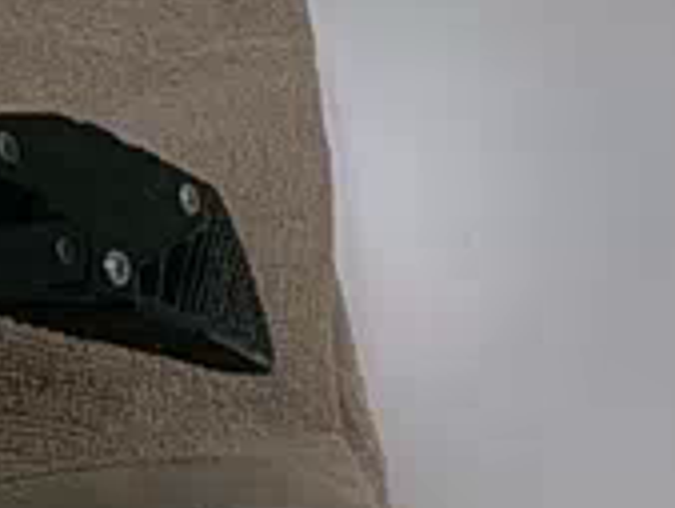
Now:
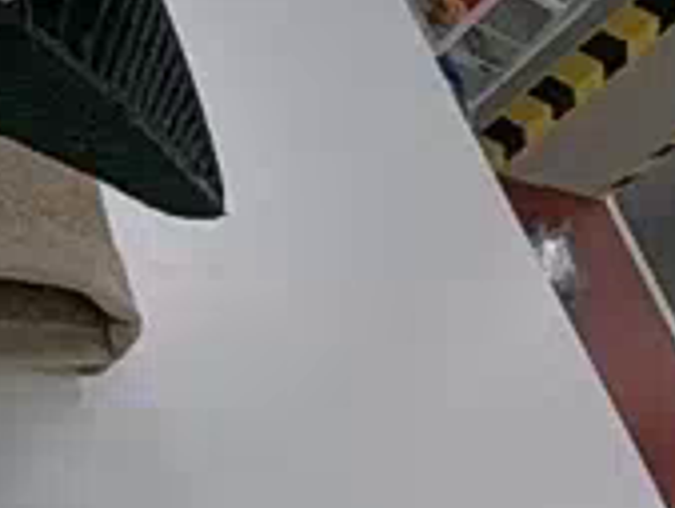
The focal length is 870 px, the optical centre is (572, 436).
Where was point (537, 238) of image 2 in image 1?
out of view
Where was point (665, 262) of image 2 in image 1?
out of view
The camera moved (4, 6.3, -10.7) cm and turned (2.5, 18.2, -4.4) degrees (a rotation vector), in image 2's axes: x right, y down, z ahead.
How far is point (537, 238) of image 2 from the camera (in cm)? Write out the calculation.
Match in image 1: out of view, so can't triangulate
Depth by eye ≈ 238.3 cm
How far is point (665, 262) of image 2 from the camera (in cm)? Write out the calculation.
Match in image 1: out of view, so can't triangulate
Depth by eye ≈ 379.7 cm
